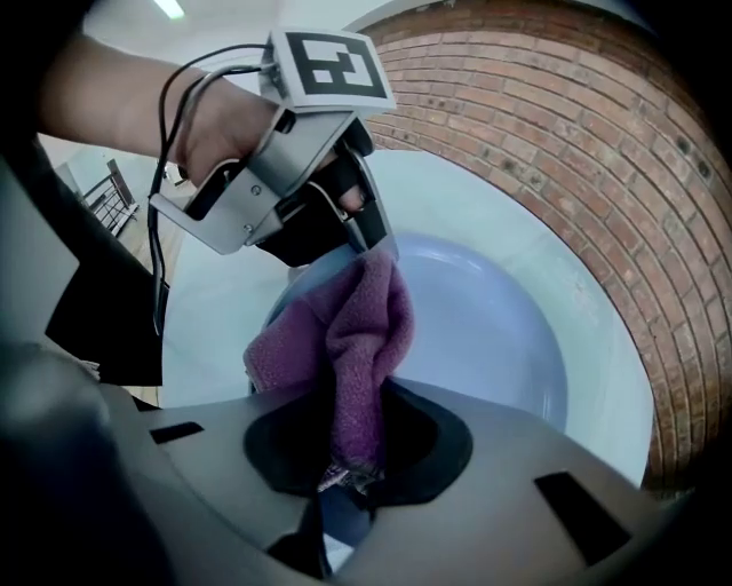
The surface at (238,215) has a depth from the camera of 7.6 cm.
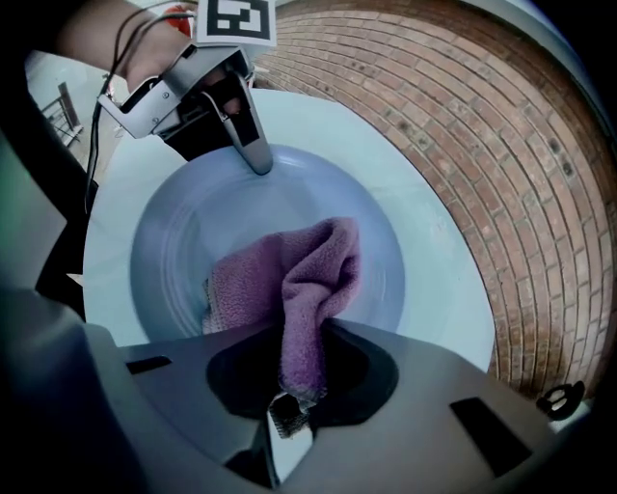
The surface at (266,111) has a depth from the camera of 27.5 cm.
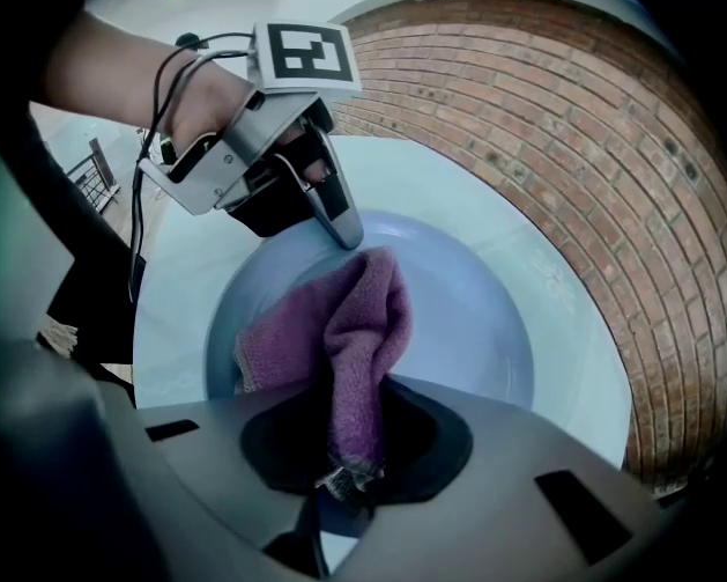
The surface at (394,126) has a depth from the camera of 61.7 cm.
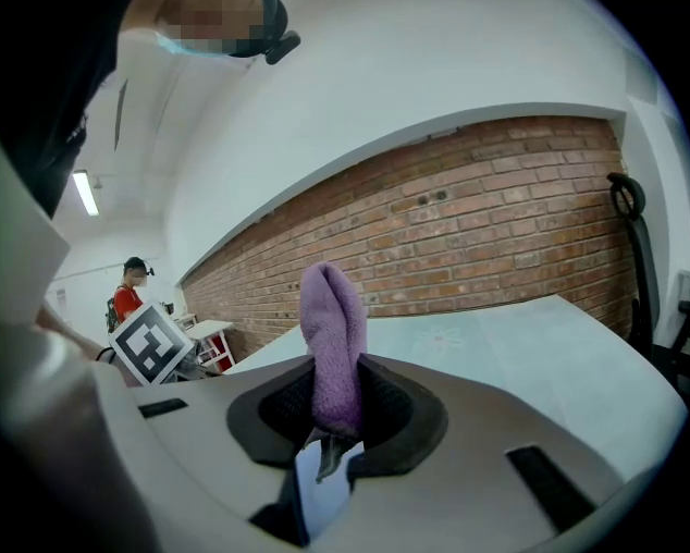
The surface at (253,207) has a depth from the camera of 76.3 cm.
